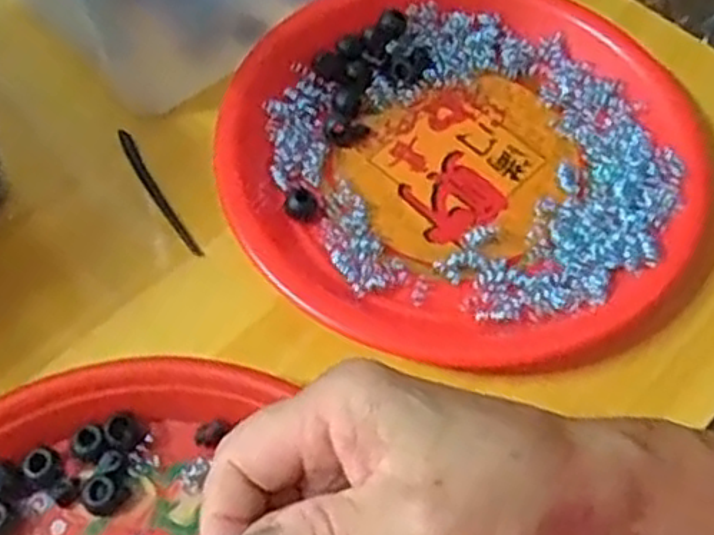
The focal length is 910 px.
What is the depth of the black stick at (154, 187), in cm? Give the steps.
Opposite edges: (118, 130), (196, 257)
Physical size ≈ 7.3 cm
Apparent size = √((196 - 118)² + (257 - 130)²) = 149 px
Depth = focal length · physical size / apparent size = 910 · 7.3 / 149 = 44.6 cm
